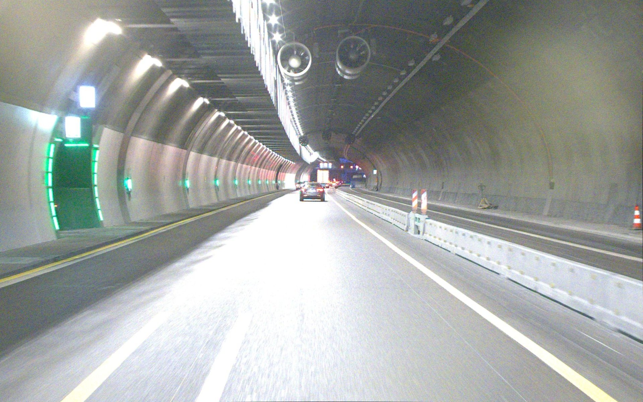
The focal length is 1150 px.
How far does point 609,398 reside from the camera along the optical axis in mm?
8082

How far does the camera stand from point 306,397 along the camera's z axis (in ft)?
26.3

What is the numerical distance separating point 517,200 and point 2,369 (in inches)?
2019

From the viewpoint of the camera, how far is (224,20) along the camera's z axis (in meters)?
26.8

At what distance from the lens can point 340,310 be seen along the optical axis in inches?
529

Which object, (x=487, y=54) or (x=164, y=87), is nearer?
(x=164, y=87)

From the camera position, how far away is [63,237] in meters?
27.4

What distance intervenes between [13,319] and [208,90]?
121 feet

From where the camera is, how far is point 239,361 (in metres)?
9.53

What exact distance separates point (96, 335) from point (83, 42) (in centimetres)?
1555

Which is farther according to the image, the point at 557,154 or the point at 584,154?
the point at 557,154

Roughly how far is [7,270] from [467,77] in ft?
135

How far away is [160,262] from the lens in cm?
2066

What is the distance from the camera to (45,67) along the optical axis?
23.9m

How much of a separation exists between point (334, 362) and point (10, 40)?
43.0 feet

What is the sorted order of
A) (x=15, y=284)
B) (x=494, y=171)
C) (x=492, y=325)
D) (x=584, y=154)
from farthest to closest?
(x=494, y=171), (x=584, y=154), (x=15, y=284), (x=492, y=325)

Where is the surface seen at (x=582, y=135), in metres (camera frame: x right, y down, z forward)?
(10.20, -2.38, 44.56)

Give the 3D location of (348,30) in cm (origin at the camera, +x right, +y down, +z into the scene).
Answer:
(129, -731, 5074)

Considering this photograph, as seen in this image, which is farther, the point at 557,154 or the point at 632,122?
the point at 557,154

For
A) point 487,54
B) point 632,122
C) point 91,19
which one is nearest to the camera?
point 91,19

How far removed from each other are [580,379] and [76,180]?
1047 inches

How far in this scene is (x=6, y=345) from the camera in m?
10.3

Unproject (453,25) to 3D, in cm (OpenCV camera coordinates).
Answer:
(535, -677, 4560)
